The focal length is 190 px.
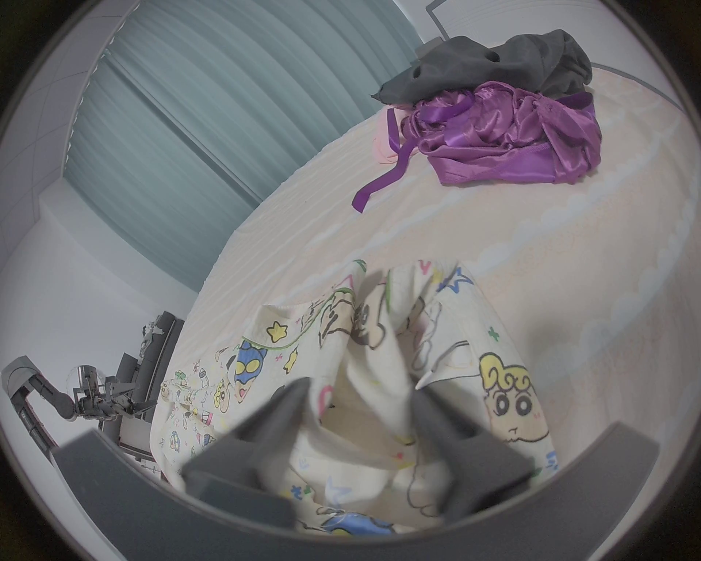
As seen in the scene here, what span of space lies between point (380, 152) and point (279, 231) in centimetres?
28.1

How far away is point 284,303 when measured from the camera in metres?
0.219

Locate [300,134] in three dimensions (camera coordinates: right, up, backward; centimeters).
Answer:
(-33.9, 101.9, -109.2)

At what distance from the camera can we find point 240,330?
261mm

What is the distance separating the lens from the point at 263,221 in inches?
26.13

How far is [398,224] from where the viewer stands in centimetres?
17.9

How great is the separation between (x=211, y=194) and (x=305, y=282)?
169.7 centimetres

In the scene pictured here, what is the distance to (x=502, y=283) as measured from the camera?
9.5cm

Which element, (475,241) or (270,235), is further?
(270,235)

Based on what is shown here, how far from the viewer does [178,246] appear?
1.557 metres

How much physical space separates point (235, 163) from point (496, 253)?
5.492 feet

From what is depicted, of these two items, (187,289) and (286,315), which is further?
(187,289)

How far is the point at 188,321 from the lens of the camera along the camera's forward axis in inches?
26.84

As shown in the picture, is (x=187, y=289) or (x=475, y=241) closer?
(x=475, y=241)

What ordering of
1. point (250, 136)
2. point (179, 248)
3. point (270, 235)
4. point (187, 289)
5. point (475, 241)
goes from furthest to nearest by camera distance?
1. point (187, 289)
2. point (179, 248)
3. point (250, 136)
4. point (270, 235)
5. point (475, 241)

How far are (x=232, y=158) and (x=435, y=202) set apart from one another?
161.0 cm

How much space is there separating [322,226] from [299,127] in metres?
1.279

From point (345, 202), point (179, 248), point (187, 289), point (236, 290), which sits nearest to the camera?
point (345, 202)

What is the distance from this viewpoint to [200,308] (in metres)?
0.612

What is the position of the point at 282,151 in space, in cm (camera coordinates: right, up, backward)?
(-48.6, 93.5, -115.8)

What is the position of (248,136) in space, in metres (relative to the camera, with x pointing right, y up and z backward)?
(-0.720, 1.030, -1.042)

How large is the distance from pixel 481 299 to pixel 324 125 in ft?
4.837

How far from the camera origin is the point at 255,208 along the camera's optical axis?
143.1 cm
